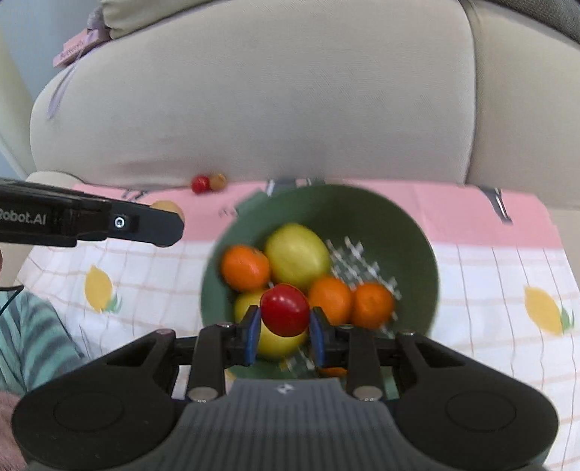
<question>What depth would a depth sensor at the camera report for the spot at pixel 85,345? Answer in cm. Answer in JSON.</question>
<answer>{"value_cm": 26.3}</answer>
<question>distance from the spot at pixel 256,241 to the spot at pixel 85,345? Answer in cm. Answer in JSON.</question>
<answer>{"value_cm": 26.2}</answer>
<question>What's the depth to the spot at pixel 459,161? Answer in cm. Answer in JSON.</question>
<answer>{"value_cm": 30.5}</answer>
